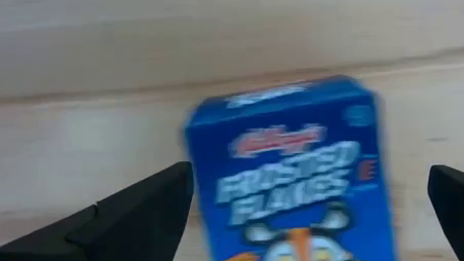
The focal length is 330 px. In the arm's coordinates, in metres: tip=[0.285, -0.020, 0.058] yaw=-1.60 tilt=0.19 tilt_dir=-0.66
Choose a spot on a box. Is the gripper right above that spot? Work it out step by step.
Box: pixel (284, 147)
Where the gripper would land: (305, 163)
Error right in the picture: about -0.007 m
Error up in the picture: about 0.006 m
Picture right, in the arm's axes = (cos(yaw), sin(yaw)) = (cos(-1.60), sin(-1.60)) = (-0.029, -1.000)
Picture up, in the arm's axes = (-sin(yaw), cos(yaw)) = (1.000, -0.029)
Move = error right * picture right + error up * picture up = -0.007 * (-0.029, -1.000) + 0.006 * (1.000, -0.029) = (0.006, 0.007) m
Goal = tip + move = (0.285, -0.020) + (0.006, 0.007) = (0.291, -0.013) m
Length of the move = sqrt(0.006^2 + 0.007^2) = 0.009 m
Lined up (within 0.02 m)? 0.009 < 0.02, so yes
